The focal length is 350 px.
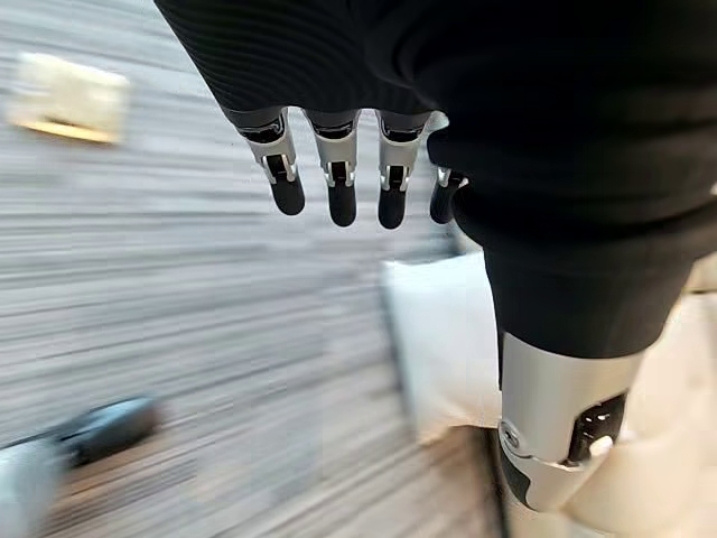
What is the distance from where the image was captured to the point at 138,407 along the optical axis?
1.572ft

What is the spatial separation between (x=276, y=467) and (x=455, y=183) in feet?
1.943

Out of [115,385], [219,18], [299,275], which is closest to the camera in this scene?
[219,18]

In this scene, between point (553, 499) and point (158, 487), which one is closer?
point (553, 499)

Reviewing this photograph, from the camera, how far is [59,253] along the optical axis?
461 millimetres

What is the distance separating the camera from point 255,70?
80 millimetres

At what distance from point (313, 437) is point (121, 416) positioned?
299 mm

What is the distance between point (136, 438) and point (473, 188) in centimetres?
57.2

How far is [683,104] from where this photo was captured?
0.040 m

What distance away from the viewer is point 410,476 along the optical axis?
733mm

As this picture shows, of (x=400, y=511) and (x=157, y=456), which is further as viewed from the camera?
(x=400, y=511)

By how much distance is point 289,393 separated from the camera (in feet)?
2.013

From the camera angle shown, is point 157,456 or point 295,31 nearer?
point 295,31

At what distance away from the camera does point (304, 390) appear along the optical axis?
2.062 feet

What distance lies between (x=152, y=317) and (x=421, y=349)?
0.504 meters

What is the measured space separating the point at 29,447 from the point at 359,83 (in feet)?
1.828

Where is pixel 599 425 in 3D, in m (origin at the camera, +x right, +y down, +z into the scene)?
(0.044, 0.026, 0.066)

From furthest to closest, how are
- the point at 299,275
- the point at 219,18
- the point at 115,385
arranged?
the point at 299,275 > the point at 115,385 > the point at 219,18

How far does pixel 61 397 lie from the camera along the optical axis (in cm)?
44.3

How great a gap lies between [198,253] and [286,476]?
1.307 feet

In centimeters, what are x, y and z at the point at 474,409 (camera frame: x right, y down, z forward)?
(21.3, 24.0, 69.3)

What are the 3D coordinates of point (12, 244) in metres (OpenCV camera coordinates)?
(-0.445, -0.055, 0.436)

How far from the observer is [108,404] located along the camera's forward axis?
470mm
